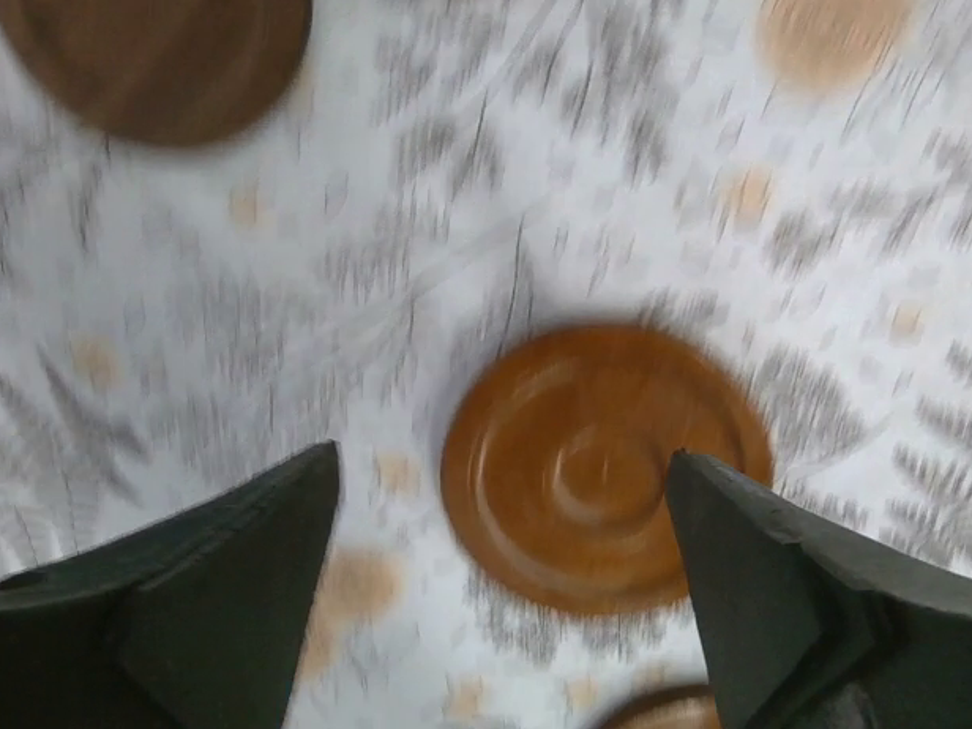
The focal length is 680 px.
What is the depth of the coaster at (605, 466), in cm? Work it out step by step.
True span ~ 10.6 cm
Edge pixels: (505, 589), (690, 344)
Apparent span = sqrt((690 - 505)**2 + (589 - 344)**2) = 307 px
Distance from the camera = focal length * true span / apparent span = 680 * 10.6 / 307 = 23.5 cm
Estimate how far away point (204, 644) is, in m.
0.087
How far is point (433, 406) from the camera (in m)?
0.229
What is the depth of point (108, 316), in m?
0.222
